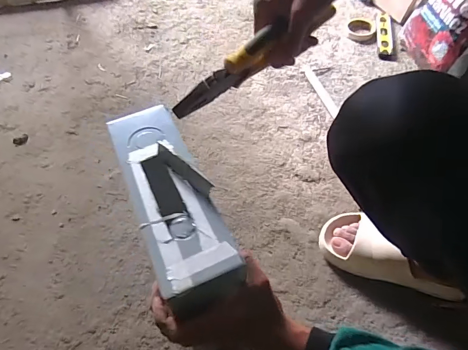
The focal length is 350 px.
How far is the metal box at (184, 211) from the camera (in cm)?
39.5
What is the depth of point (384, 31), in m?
1.044
